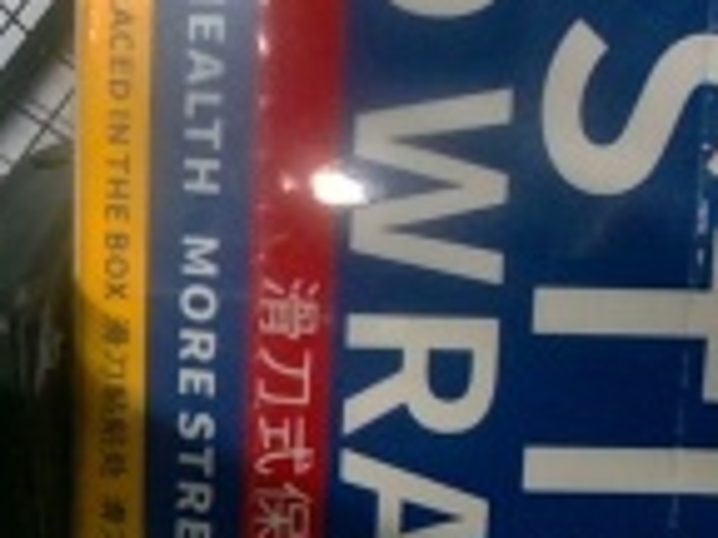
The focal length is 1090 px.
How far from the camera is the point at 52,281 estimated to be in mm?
68

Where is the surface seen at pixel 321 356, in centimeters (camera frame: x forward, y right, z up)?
(6.6, -0.2, -0.5)

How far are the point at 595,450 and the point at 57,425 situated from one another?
33mm

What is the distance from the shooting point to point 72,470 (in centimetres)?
6.8

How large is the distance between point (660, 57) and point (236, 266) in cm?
2.8

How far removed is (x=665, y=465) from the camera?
69 mm

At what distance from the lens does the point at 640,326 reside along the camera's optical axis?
6.7cm

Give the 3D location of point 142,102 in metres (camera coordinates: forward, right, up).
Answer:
(0.063, -0.013, 0.010)

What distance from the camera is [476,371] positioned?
0.07 meters

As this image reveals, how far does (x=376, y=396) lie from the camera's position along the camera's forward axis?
2.64 inches

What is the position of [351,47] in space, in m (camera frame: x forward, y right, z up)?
(0.062, 0.000, 0.013)

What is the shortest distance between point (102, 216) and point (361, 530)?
25 mm

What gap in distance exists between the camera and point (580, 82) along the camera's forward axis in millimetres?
64

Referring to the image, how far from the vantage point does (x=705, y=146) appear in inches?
2.57

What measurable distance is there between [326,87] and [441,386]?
19 mm

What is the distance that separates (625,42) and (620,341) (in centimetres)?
1.8

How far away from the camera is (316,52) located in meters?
0.06
